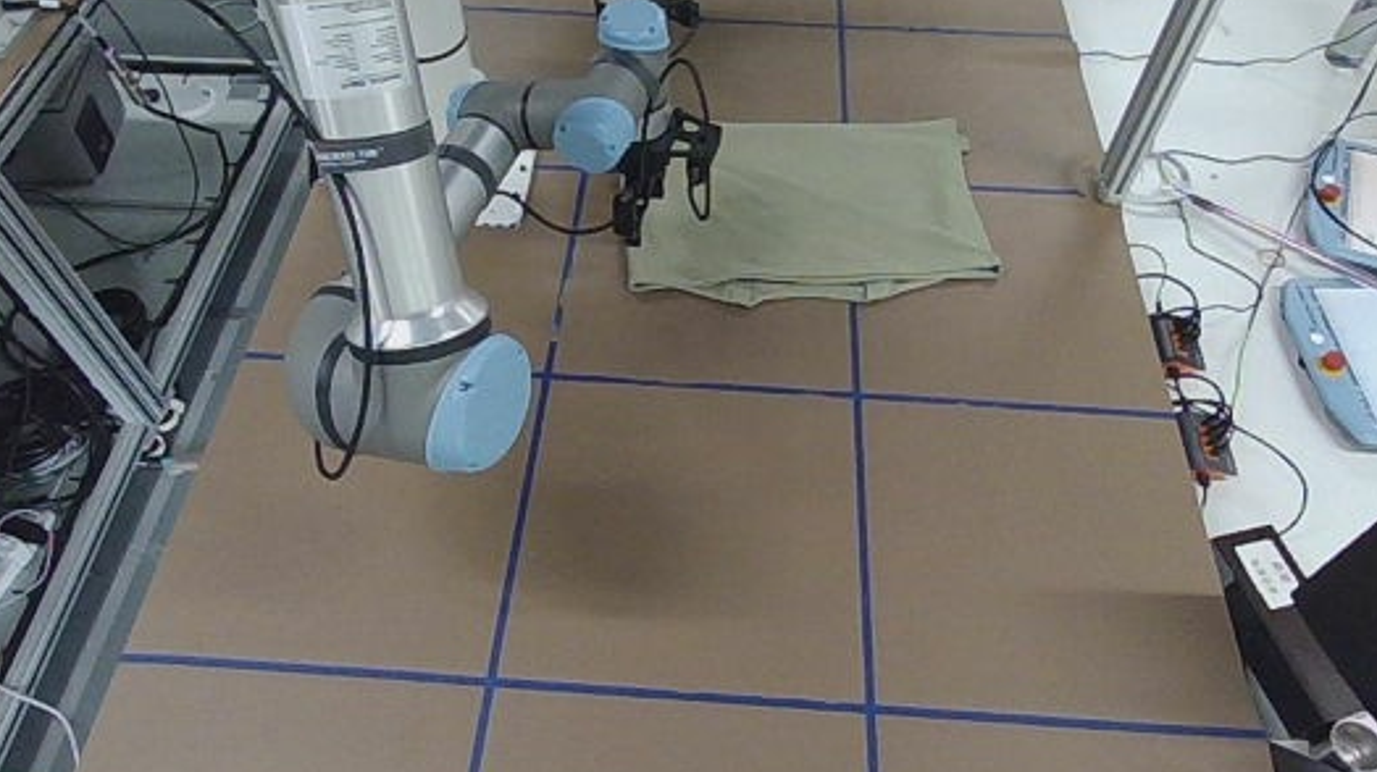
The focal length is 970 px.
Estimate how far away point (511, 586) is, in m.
1.09
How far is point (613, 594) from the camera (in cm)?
108.1
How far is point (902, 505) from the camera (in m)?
1.15
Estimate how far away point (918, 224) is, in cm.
140.8
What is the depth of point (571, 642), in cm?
104.8
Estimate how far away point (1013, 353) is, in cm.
127.9
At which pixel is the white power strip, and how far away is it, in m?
(3, 563), 1.862 m
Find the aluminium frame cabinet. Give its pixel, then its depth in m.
(45, 316), 1.801 m
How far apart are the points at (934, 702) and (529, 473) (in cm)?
52.4
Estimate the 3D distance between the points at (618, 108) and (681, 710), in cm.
62.7
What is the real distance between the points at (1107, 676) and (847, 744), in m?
0.29
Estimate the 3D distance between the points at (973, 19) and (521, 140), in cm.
103.2
